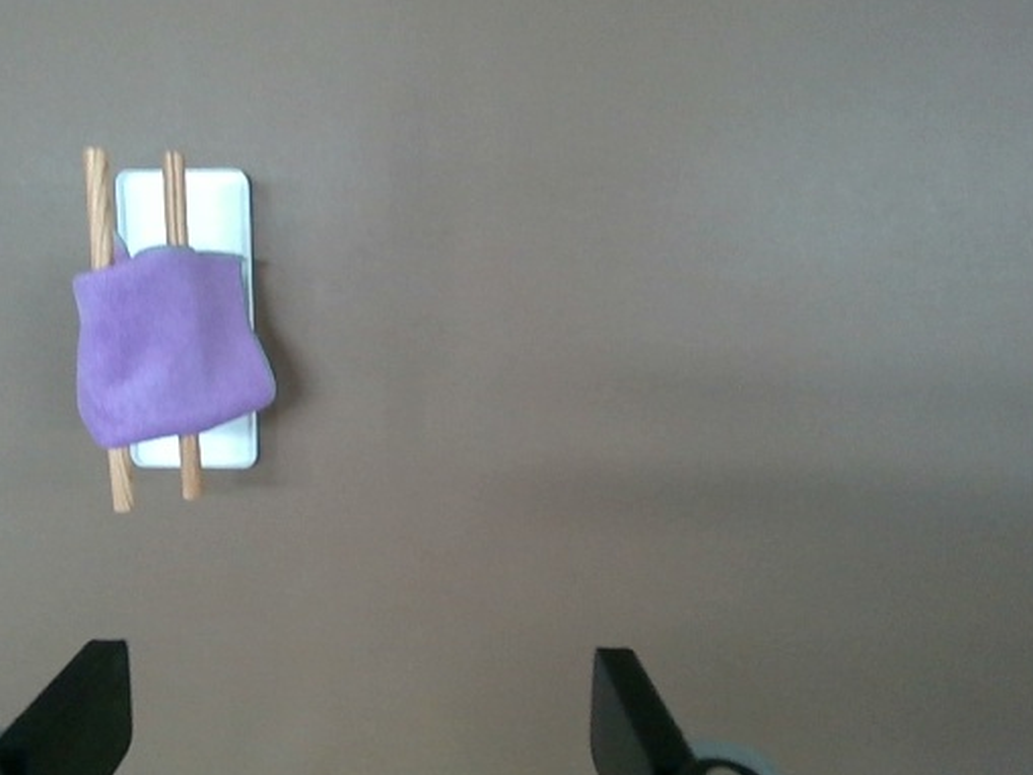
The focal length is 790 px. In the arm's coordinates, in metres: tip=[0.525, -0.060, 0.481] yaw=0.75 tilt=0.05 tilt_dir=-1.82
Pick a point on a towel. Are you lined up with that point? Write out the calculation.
Towel: pixel (165, 343)
Where the gripper would land: (427, 400)
Error right in the picture ≈ -0.171 m
Error up in the picture ≈ 0.057 m
Picture right, in the arm's axes = (cos(yaw), sin(yaw)) = (cos(0.75), sin(0.75)) = (0.732, 0.682)
Picture up, in the arm's axes = (-sin(yaw), cos(yaw)) = (-0.682, 0.732)
Move = error right × picture right + error up × picture up = -0.171 × (0.732, 0.682) + 0.057 × (-0.682, 0.732) = (-0.164, -0.075) m
Target = tip + move = (0.525, -0.060) + (-0.164, -0.075) = (0.361, -0.135) m
Distance to move = √((-0.164)² + (-0.075)²) = 0.180 m
Lined up (within 0.02 m)? 0.180 ≥ 0.02, so no
